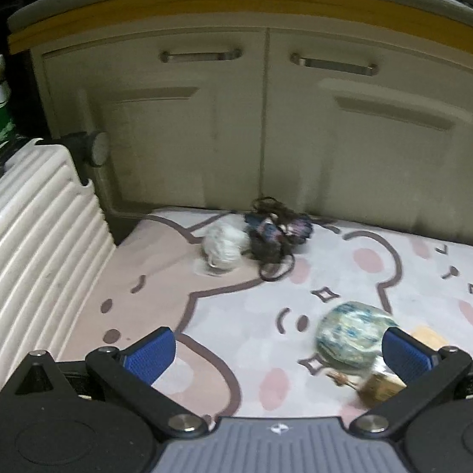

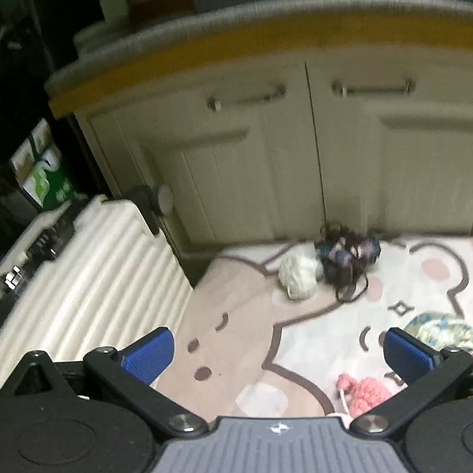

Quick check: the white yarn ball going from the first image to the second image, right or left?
right
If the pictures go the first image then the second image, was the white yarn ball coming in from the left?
yes
